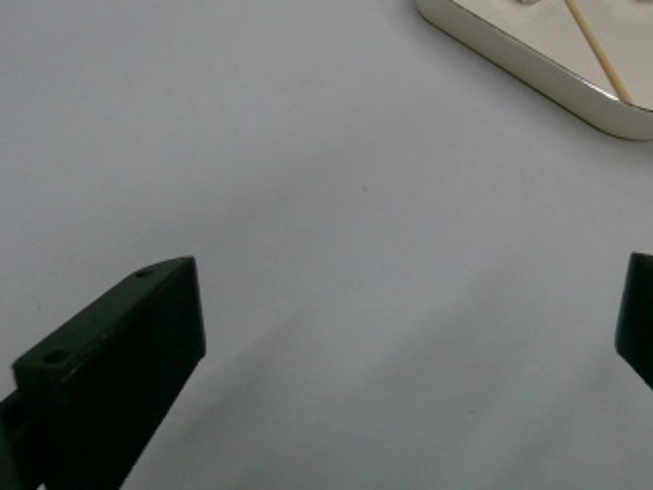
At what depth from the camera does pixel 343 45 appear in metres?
0.200

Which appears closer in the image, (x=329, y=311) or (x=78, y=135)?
(x=329, y=311)

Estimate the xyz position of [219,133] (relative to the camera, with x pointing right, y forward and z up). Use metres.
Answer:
(-0.040, 0.169, 0.042)

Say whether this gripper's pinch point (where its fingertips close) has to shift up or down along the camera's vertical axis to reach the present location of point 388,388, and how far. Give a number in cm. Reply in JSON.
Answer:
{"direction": "down", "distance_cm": 3.0}

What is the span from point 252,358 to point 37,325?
0.060 meters

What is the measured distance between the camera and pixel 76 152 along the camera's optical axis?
0.164m

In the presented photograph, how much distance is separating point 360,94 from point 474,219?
73mm

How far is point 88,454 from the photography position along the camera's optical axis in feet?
0.207

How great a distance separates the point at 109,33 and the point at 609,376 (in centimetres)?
23.5

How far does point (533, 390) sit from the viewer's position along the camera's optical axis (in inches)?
4.51

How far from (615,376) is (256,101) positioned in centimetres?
15.6

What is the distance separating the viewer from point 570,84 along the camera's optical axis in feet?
0.535

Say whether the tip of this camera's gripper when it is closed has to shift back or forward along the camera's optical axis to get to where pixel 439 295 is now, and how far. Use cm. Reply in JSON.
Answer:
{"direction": "forward", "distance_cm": 1.9}

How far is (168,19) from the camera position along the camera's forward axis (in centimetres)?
21.1

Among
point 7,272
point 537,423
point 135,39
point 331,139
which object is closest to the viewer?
point 537,423

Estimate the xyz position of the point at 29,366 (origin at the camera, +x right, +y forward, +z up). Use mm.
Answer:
(-37, 59, -15)

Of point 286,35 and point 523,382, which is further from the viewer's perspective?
point 286,35

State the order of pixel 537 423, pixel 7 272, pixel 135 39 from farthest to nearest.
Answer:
pixel 135 39, pixel 7 272, pixel 537 423

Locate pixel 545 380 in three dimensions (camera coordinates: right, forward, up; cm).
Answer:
(6.0, 11.6, -3.7)

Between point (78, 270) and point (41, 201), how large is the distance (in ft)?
0.107

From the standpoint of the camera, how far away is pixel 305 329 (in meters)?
0.125

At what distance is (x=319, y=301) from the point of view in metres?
0.130

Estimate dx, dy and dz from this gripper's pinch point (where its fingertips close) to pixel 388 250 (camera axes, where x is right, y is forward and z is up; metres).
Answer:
(0.001, 0.028, 0.006)

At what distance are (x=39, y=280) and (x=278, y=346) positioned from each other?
0.240 feet

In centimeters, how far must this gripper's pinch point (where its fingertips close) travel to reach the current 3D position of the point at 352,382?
3.2

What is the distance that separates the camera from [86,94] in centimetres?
18.1

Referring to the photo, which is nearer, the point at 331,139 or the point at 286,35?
the point at 331,139
